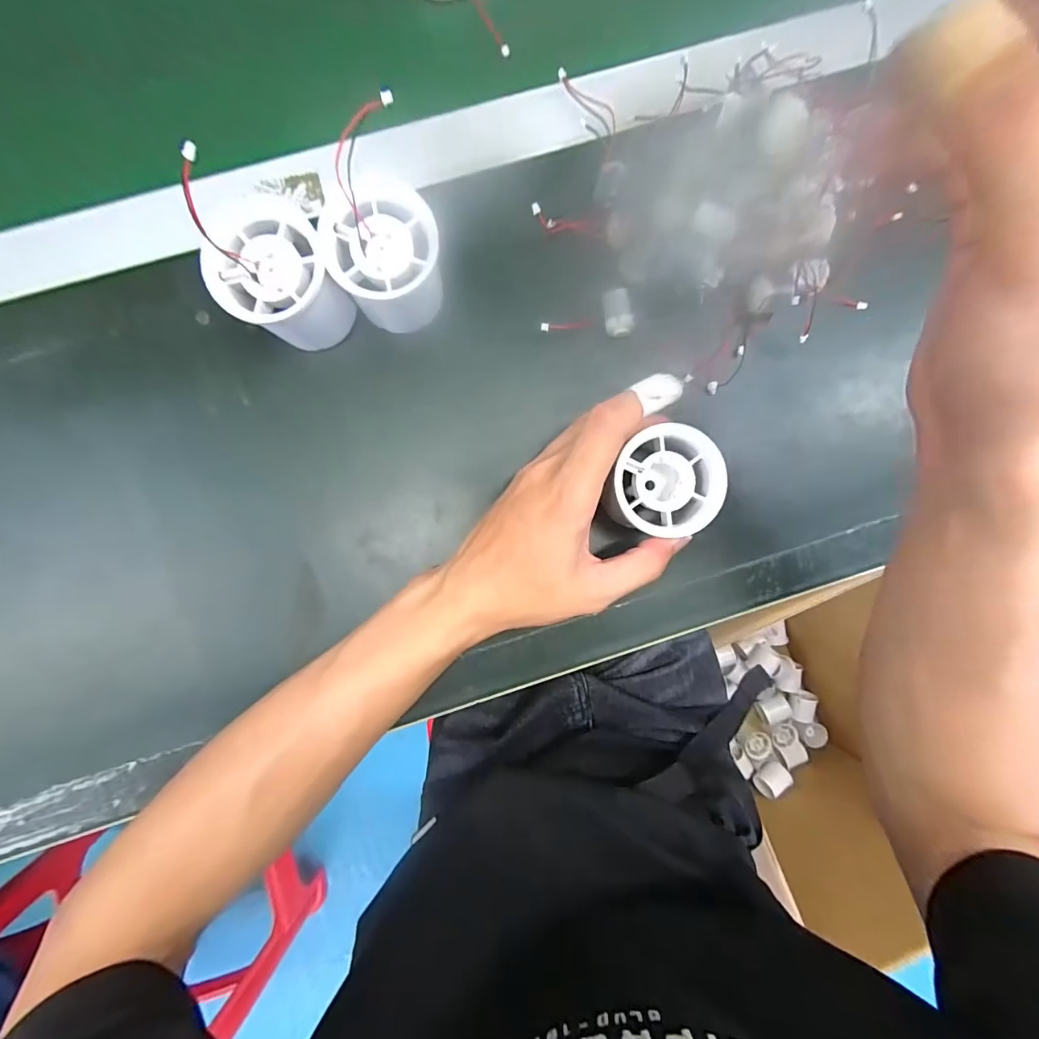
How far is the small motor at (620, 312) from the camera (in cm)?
26.9
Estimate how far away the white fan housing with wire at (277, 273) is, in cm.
24.2
